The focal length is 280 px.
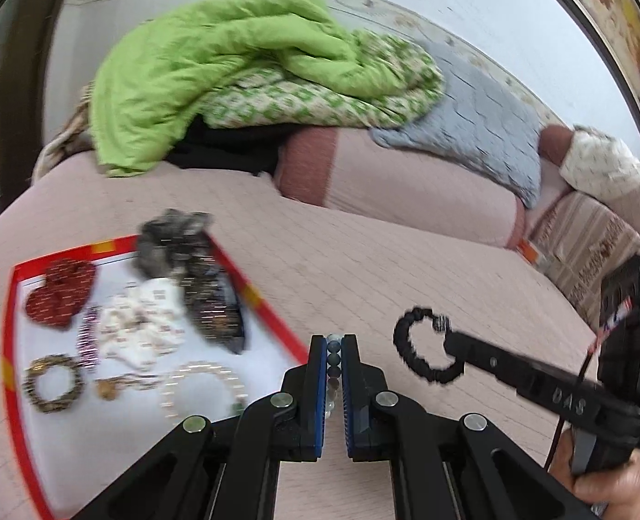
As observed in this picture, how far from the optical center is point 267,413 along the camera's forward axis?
0.070m

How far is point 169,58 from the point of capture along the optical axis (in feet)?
1.354

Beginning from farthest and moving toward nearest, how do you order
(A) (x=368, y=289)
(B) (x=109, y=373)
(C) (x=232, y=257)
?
(A) (x=368, y=289)
(C) (x=232, y=257)
(B) (x=109, y=373)

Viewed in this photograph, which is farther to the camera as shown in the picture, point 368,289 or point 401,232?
point 401,232

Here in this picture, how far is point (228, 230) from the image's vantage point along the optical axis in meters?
0.409

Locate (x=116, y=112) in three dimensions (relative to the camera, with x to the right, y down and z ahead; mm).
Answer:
(-391, -283, 382)

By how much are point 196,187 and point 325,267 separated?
0.278 metres

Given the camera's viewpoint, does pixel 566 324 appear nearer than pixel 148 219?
No

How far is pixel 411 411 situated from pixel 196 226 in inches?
11.32

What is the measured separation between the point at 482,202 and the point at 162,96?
82.8cm

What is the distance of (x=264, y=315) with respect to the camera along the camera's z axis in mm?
271

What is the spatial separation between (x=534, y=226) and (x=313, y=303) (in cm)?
89.8

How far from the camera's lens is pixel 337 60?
53.7 cm

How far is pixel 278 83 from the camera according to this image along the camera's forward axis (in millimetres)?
539

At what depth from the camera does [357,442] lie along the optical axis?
6.2 centimetres

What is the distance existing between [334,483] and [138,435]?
15.2 cm

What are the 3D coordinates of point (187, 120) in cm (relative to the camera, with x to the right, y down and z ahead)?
(-28.5, -29.7, 50.5)

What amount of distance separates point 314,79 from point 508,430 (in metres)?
0.706

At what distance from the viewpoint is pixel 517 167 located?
2.290 ft

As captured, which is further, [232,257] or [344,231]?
[344,231]

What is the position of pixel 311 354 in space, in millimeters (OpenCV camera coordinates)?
(-3, 36, 103)

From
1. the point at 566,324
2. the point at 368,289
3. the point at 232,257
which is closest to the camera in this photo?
the point at 232,257

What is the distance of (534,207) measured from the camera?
2.569ft
